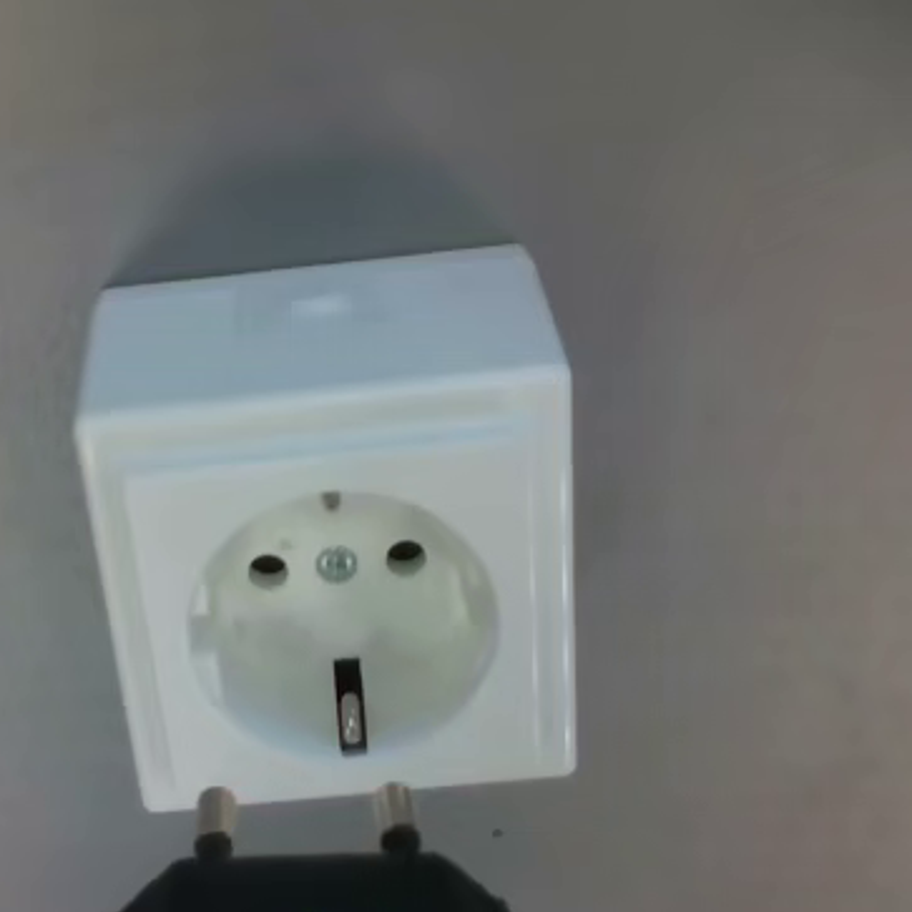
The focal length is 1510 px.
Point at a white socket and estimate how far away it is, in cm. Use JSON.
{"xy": [330, 448], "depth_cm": 18.5}
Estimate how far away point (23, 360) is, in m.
0.23
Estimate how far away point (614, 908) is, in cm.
28.3
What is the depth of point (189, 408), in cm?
18.6
